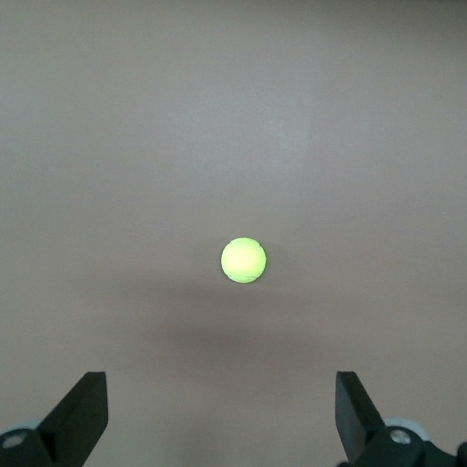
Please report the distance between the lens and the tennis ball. 55.1 centimeters
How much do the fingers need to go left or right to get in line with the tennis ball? right: 0.3 centimeters
